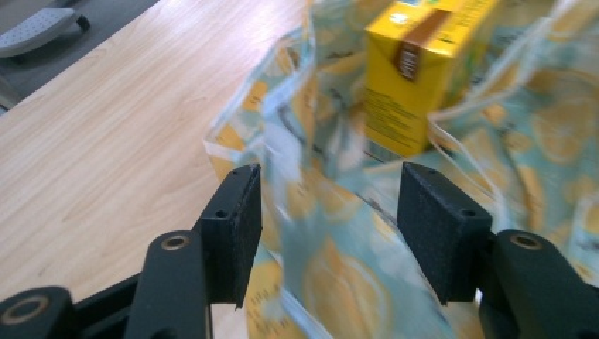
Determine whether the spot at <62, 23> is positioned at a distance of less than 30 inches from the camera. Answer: No.
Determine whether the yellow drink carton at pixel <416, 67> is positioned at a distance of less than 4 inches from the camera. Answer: No.
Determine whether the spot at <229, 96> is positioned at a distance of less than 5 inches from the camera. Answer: No.
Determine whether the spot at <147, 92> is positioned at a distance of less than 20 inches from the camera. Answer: Yes.
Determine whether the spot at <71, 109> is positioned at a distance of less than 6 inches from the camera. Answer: No.
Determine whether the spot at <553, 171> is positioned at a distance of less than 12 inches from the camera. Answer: Yes.
